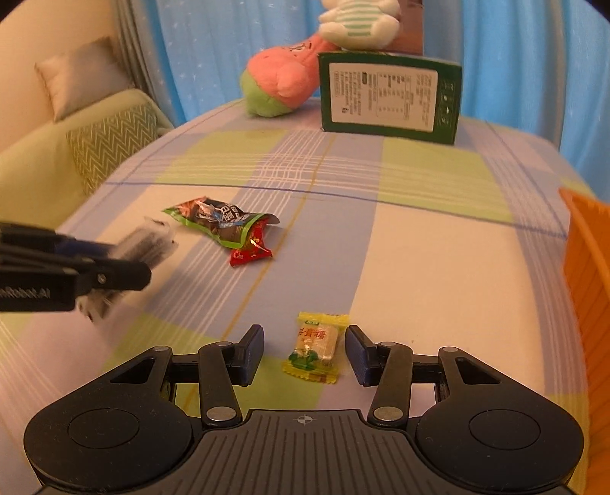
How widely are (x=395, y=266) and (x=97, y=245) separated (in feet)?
0.713

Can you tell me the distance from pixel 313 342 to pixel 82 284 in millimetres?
128

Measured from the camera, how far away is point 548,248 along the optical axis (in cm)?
20.1

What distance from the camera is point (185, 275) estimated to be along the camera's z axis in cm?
21.5

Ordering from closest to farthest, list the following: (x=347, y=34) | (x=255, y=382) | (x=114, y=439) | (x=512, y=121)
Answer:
(x=114, y=439) < (x=255, y=382) < (x=347, y=34) < (x=512, y=121)

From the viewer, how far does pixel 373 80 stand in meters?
0.323

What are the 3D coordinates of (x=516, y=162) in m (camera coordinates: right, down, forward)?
(0.318, -0.151, 0.320)

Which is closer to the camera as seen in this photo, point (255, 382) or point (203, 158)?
point (255, 382)

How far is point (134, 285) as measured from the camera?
152 millimetres

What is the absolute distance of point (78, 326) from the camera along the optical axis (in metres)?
0.183

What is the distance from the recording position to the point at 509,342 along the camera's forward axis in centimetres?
14.9

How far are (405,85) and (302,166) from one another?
19.0 centimetres

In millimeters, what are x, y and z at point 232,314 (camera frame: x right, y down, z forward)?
(-48, 34, 186)

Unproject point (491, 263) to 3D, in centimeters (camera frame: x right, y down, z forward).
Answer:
(15.2, 0.0, 19.6)

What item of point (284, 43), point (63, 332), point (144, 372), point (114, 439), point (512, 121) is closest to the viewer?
point (114, 439)

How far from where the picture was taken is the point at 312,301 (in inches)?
7.44

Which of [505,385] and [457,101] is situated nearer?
[505,385]

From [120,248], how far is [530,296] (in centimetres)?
30.0

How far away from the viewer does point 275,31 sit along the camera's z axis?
622 mm

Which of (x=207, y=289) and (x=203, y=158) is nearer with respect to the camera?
(x=207, y=289)

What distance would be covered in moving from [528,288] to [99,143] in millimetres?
1259

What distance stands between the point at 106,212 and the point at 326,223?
284mm

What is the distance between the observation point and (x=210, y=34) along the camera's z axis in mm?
763
